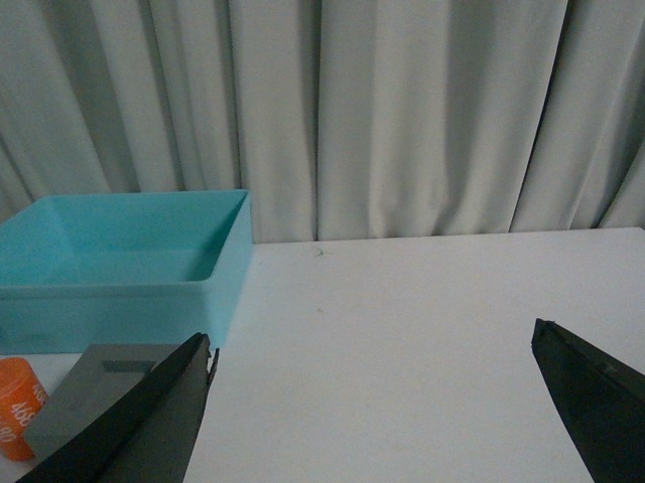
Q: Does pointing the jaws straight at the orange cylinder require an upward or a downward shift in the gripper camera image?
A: Down.
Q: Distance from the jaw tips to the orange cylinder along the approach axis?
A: 147 mm.
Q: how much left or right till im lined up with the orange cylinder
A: Left: 258 mm.
